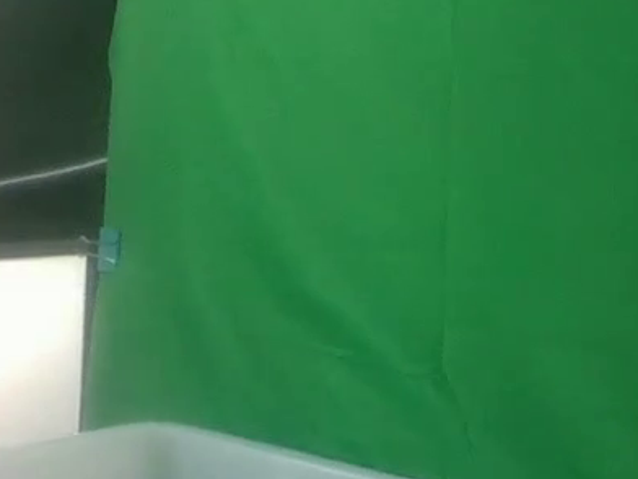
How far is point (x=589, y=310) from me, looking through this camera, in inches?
Approximately 32.3 inches.
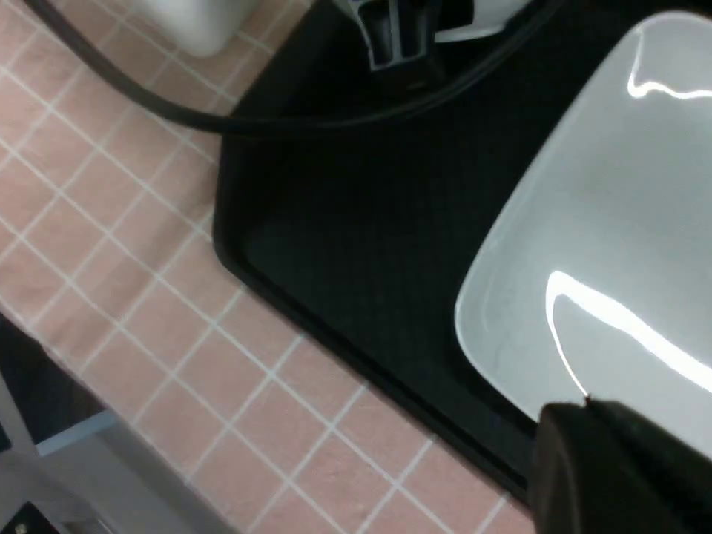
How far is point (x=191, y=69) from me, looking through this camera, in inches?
Approximately 17.6 inches.
